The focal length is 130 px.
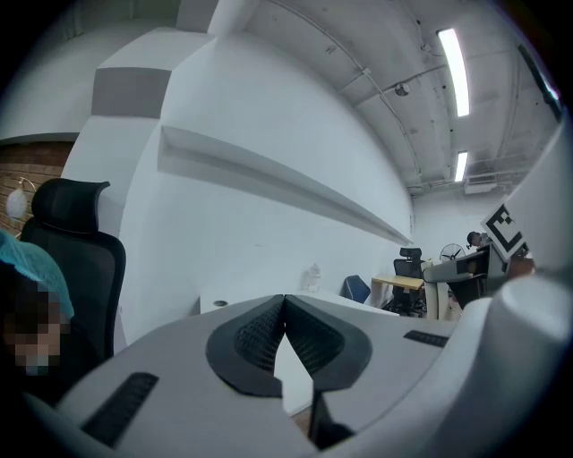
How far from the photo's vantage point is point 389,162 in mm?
1855

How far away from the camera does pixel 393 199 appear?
172.9 centimetres

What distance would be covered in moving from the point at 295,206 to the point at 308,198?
131mm

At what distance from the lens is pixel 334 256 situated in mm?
1066

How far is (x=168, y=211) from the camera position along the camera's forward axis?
0.492 m

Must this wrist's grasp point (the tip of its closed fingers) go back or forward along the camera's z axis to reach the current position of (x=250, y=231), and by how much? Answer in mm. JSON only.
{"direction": "forward", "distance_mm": 590}

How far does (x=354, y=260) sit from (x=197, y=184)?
4.574 feet

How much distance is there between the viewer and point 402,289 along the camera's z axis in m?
1.502

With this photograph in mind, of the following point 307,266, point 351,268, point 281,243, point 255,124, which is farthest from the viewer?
point 351,268

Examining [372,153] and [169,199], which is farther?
[372,153]

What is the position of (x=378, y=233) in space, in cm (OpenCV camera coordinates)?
(124.7, 6.2, 160.7)

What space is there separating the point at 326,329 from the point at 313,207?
0.933 metres

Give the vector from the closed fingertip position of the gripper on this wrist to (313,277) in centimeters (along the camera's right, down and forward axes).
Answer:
(18.0, 26.9, 74.6)

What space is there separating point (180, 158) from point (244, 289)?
0.741 m

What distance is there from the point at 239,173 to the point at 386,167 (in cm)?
215.6

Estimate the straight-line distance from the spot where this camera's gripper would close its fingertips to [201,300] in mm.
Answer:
625

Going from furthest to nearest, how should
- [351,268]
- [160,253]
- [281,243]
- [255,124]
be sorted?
1. [351,268]
2. [281,243]
3. [255,124]
4. [160,253]

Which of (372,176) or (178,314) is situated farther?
(372,176)

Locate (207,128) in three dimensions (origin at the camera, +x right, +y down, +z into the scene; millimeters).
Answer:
(-327, -424, 441)

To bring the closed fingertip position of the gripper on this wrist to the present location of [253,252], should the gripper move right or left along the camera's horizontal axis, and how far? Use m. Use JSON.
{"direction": "left", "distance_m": 0.177}

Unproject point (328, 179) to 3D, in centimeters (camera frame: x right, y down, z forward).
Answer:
(27.7, -32.5, 82.4)

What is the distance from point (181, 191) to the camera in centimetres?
52.2

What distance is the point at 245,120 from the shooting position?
0.532 metres

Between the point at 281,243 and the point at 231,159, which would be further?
the point at 281,243

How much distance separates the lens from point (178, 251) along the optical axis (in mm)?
510

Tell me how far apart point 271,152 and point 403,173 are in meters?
3.496

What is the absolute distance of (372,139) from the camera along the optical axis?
1485 mm
